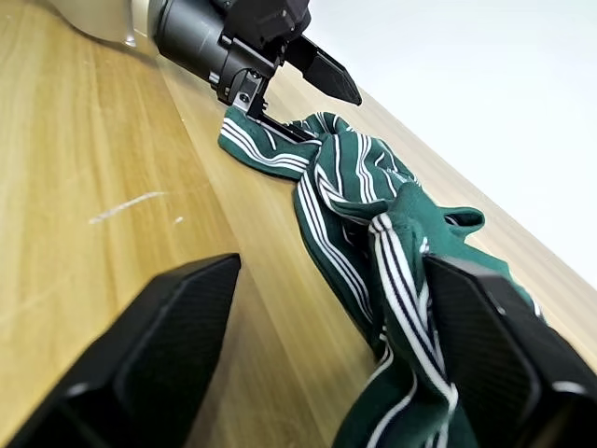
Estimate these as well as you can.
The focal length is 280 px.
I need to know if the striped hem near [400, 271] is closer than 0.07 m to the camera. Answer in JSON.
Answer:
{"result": false}
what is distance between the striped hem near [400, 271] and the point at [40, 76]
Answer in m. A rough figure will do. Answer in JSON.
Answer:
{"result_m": 0.23}
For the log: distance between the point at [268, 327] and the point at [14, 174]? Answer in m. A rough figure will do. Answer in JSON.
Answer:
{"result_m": 0.12}
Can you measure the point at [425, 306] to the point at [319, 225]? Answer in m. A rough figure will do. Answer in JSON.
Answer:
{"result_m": 0.09}
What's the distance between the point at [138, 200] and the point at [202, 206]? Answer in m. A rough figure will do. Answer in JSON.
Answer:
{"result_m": 0.03}
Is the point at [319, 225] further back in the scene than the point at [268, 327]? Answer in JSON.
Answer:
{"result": true}
